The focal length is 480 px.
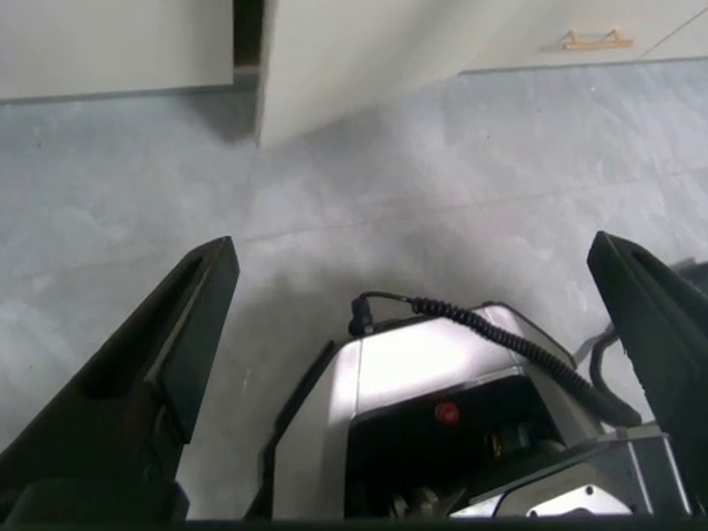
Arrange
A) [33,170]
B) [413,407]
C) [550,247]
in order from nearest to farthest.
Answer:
1. [413,407]
2. [33,170]
3. [550,247]

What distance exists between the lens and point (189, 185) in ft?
2.615

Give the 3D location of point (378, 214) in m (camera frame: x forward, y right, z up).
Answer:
(0.867, 0.044, 0.091)

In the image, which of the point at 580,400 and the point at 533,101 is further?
the point at 533,101

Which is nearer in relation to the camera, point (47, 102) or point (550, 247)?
point (47, 102)

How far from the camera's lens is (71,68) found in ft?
2.018

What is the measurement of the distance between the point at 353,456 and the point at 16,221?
1.962 ft

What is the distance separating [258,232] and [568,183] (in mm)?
646

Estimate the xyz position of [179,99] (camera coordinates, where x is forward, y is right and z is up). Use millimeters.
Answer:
(812, -290, 275)

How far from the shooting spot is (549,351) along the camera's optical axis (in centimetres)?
63.3

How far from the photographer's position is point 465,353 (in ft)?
1.992

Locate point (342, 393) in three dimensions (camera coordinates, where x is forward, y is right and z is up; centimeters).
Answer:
(57.2, -1.3, -15.3)

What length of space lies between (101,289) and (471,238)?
63.4 centimetres

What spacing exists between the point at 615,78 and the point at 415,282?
2.310ft

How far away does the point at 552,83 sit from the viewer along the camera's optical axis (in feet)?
3.330

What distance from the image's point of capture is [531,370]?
2.064 ft

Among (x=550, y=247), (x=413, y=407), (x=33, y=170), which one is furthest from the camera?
(x=550, y=247)

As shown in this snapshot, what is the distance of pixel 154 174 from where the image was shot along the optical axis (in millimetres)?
785

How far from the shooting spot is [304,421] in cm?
57.4

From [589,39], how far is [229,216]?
696 mm

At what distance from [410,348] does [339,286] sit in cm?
26.4

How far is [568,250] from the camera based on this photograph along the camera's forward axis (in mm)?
955

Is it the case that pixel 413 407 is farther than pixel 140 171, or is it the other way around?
pixel 140 171
